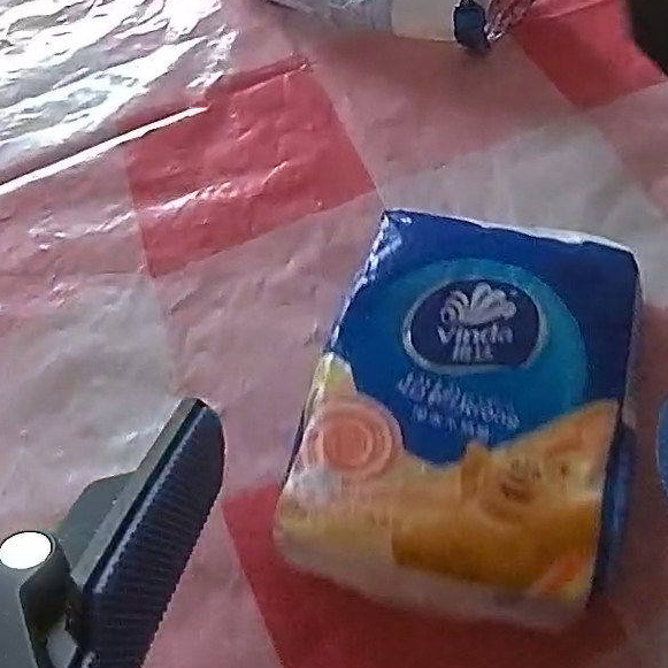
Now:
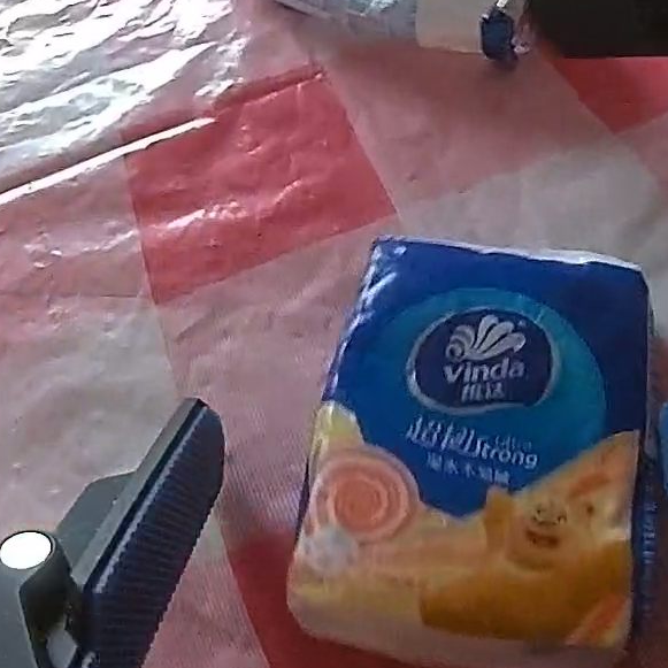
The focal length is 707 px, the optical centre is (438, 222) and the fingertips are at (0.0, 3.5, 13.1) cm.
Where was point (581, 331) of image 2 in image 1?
[569, 303]
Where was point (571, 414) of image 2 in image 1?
[554, 379]
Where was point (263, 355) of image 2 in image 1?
[254, 323]
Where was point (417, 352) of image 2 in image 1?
[414, 314]
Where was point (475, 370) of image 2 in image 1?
[466, 333]
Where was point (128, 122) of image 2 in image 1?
[124, 113]
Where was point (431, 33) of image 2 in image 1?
[410, 24]
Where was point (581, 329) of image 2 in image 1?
[569, 301]
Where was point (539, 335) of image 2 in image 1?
[529, 304]
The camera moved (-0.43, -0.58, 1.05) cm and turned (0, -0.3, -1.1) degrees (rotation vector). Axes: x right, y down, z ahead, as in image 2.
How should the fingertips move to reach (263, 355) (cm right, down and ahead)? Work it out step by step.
Same point in image 1: (254, 323)
Lens distortion: small
With the camera's turn undone = (254, 323) rotated by (0, 0.3, 1.1) degrees = (256, 319)
Disparity in y = 319 - 355 = -36 px
Pixels from centre = 319 - 222 = 97 px
Depth = (focal length * move down - pixels from centre * move ahead) / disparity = (707 * (-0.58) - 97 * 1.05) / (-36) = (-410.06 - 101.85) / (-36) = -511.91 / (-36) = 14.2 cm
Right of the camera ≈ -3.6 cm
Down from the camera ≈ 2.8 cm
From the fingertips = (right, down, depth) - fingertips = (-3.6, 2.8, 14.2) - (0.0, 3.5, 13.1) = (-3.6, -0.7, 1.1) cm
Between the fingers? maybe
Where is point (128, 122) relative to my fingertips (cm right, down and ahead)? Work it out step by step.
Same point in image 1: (124, 113)
Lens distortion: too large to triangulate
Depth by eye ≈ 17.3 cm
Right of the camera ≈ -8.2 cm
Down from the camera ≈ -2.6 cm
From the fingertips = (right, down, depth) - fingertips = (-8.2, -2.6, 17.3) - (0.0, 3.5, 13.1) = (-8.2, -6.1, 4.2) cm
Between the fingers? no
